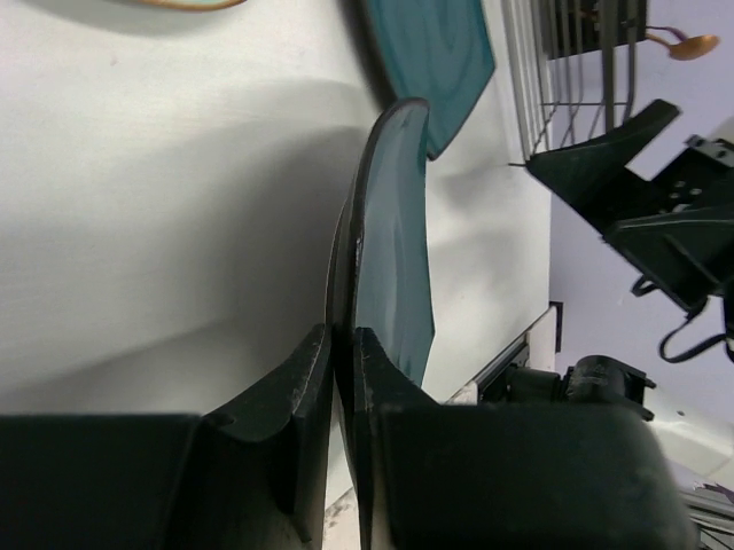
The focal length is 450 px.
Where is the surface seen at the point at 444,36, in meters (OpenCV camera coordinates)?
(0.061, -0.183, 0.330)

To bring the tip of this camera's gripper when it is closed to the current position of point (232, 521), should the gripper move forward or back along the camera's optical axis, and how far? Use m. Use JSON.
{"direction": "back", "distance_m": 0.099}

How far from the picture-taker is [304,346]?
4.71 inches

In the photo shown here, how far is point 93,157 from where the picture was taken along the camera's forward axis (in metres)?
0.151

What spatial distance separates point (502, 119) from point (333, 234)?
13.19 inches

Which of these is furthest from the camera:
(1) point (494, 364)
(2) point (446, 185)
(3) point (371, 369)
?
(1) point (494, 364)

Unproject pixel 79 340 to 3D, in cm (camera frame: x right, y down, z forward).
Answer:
(-9.6, 2.0, 15.1)

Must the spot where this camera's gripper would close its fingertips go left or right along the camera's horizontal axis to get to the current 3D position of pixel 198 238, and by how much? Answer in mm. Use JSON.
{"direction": "left", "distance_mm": 63}

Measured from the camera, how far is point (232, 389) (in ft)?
0.682

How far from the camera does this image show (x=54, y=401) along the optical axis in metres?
0.146

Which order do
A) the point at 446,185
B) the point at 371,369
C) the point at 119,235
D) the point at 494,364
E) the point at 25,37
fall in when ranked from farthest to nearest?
the point at 494,364, the point at 446,185, the point at 119,235, the point at 25,37, the point at 371,369

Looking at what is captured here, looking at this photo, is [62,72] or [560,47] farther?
[560,47]

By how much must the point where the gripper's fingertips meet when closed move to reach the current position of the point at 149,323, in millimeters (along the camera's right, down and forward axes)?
(-76, -1, 22)

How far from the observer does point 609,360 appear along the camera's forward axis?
1.631 ft

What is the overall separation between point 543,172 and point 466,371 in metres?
0.217

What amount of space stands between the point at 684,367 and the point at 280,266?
2.512 ft

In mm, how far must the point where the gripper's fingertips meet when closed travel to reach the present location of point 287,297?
92

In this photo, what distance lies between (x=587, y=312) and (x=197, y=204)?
0.763 m

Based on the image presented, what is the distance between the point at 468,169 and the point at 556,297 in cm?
47.6

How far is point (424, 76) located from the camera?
1.012ft

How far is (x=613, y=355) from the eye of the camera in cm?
77.7

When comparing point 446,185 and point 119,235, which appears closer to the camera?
point 119,235

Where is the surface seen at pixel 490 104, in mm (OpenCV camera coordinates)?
(133, -185, 464)

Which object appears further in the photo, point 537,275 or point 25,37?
point 537,275

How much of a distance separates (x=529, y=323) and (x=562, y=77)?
1.351ft

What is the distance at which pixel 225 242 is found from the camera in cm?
20.0

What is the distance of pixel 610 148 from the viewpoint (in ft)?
1.067
